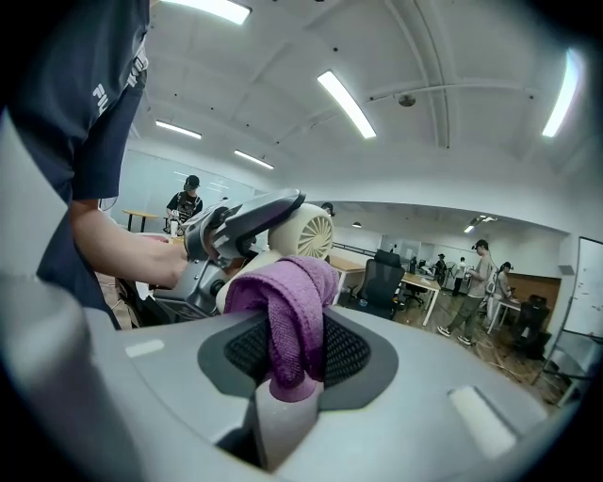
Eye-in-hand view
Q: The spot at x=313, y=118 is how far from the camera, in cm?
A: About 265.9 centimeters
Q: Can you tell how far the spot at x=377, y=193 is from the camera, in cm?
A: About 282.7 centimeters
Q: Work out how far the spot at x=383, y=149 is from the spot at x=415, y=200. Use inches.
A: About 56.2 inches
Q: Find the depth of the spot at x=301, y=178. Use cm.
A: About 466.2 centimeters
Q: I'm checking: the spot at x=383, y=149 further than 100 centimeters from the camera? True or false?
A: True
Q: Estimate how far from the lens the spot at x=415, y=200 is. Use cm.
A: About 223.0 centimeters
